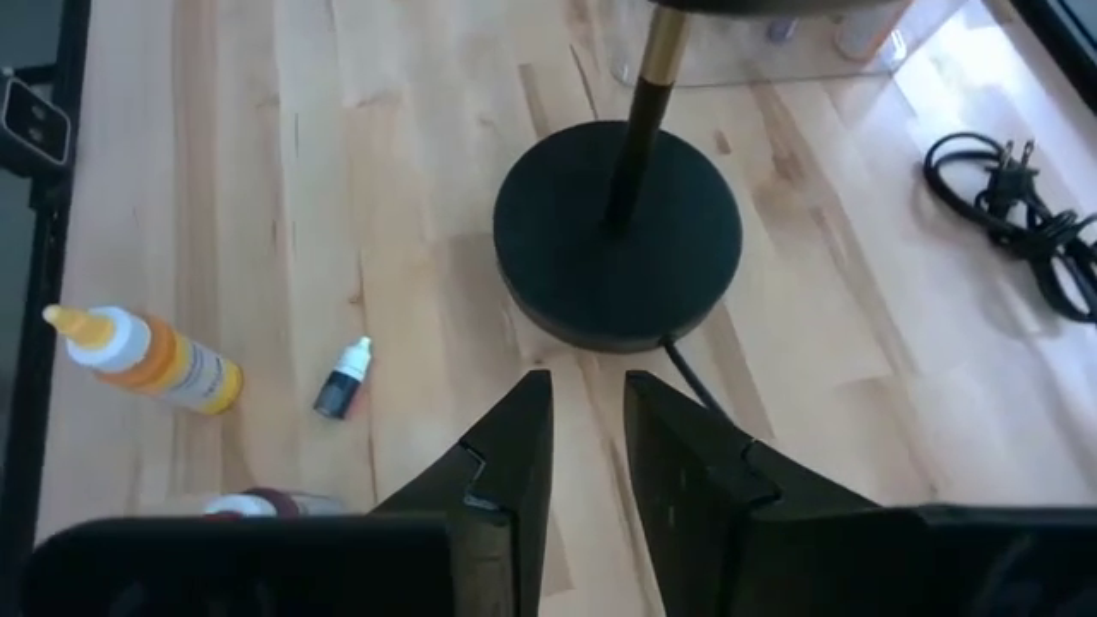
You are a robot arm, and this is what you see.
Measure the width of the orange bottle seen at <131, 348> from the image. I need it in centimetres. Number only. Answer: 3.5
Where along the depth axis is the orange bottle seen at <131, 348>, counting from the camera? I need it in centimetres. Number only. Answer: 24.3
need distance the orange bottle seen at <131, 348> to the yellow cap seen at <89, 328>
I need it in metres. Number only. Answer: 0.017
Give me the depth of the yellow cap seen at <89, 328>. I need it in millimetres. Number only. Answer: 231
